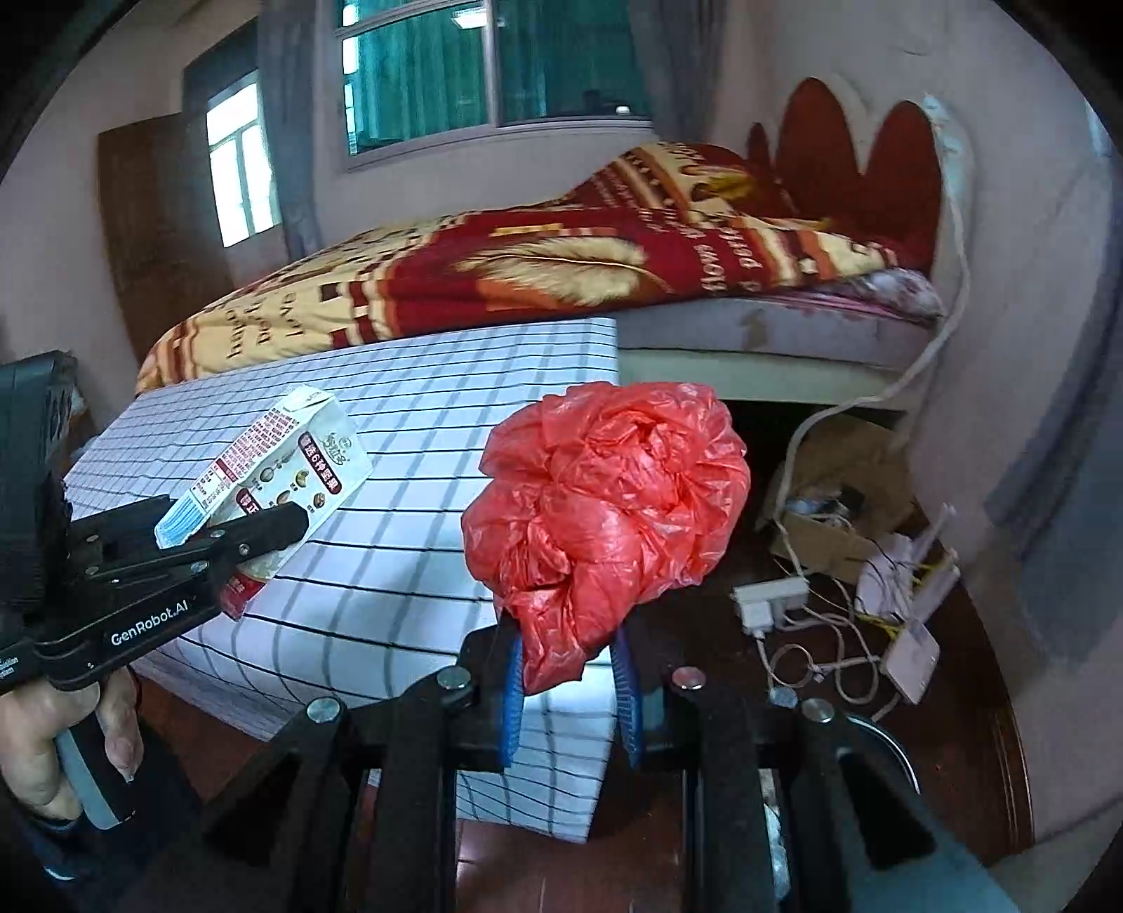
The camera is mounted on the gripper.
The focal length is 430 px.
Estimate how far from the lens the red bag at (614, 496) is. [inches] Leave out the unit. 3.8
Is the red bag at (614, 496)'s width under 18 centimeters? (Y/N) Y.
